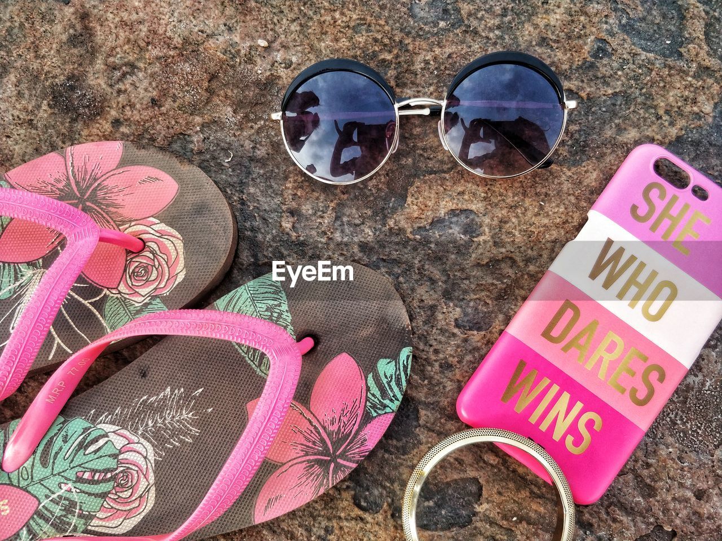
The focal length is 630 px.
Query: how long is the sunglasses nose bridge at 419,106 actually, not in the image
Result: 2.2 cm.
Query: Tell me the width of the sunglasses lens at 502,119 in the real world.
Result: 5.6 cm.
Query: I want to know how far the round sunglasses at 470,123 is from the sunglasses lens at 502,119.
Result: 1.5 cm.
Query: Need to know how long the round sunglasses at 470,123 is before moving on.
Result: 14.2 cm.
